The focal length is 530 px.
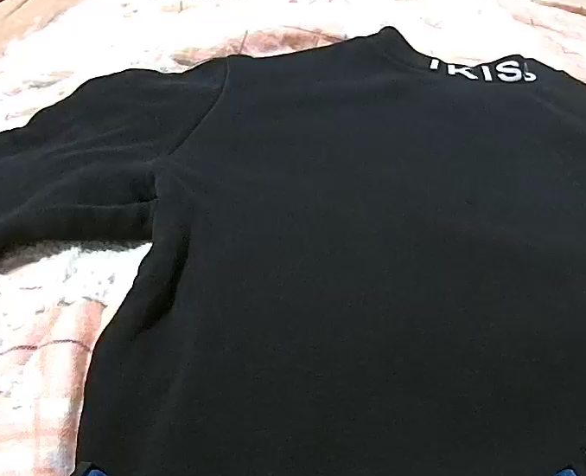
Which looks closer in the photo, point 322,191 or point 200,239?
point 200,239

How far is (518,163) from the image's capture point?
0.289 meters

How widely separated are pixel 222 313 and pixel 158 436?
53 millimetres

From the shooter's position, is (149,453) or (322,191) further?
(322,191)

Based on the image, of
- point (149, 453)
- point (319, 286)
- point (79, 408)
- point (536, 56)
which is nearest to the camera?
point (149, 453)

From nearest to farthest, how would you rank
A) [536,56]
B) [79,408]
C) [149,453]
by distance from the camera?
[149,453] → [79,408] → [536,56]

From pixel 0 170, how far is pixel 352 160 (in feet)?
0.660

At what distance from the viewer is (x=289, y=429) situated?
0.548 ft

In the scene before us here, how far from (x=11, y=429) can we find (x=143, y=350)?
62mm

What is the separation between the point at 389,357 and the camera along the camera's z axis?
0.188 meters

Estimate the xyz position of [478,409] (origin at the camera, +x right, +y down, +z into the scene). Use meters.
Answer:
(0.066, 0.060, 0.175)

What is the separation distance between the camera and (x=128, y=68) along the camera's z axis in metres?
0.362

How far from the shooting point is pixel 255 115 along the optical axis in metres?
0.306

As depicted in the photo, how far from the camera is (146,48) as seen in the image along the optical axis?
0.433 metres

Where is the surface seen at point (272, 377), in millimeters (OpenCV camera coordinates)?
(-7, 48, 180)

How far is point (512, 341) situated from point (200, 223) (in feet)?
0.462

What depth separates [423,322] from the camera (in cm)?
20.1

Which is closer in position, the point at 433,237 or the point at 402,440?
the point at 402,440

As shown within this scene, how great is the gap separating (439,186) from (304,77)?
134 millimetres

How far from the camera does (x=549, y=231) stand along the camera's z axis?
0.245 m

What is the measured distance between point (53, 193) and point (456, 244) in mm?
194

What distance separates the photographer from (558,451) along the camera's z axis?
0.163 meters

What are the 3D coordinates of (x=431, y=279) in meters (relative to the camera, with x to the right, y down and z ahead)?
(0.058, 0.017, 0.217)
